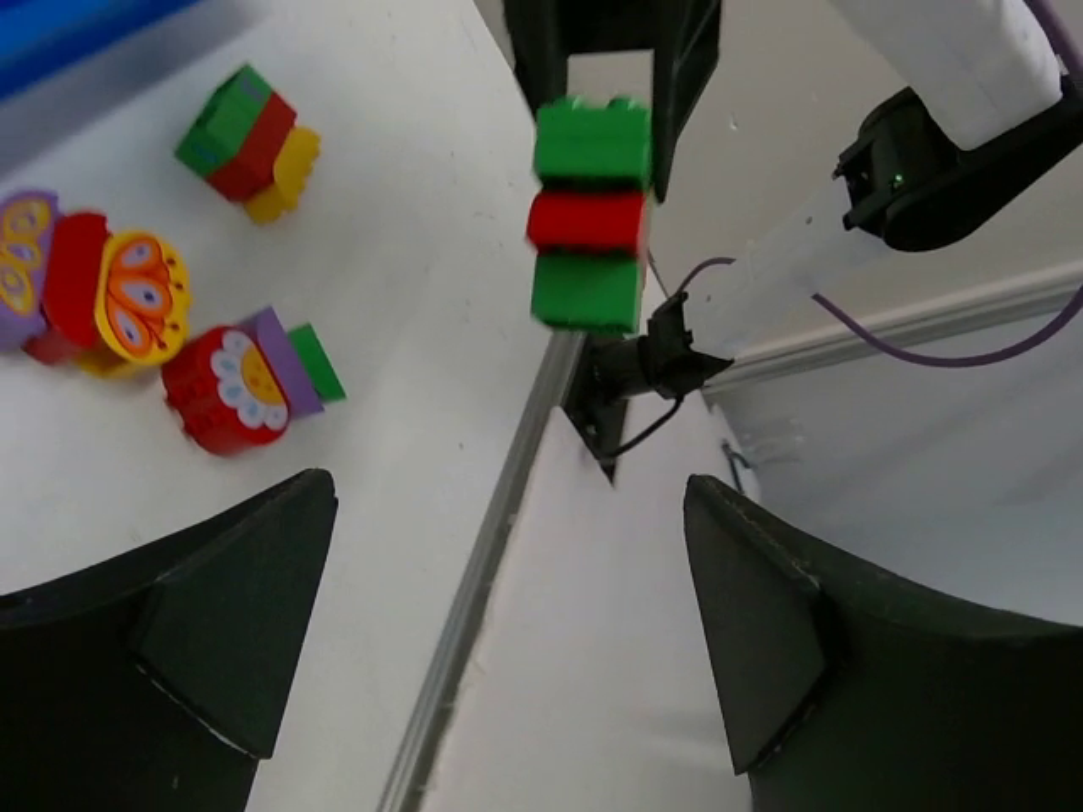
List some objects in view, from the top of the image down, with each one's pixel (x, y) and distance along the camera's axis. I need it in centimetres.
green red yellow block: [246, 141], 36.4 cm
yellow butterfly toy block: [142, 301], 29.4 cm
purple toy block: [264, 327], 34.7 cm
red flower toy block: [234, 388], 32.4 cm

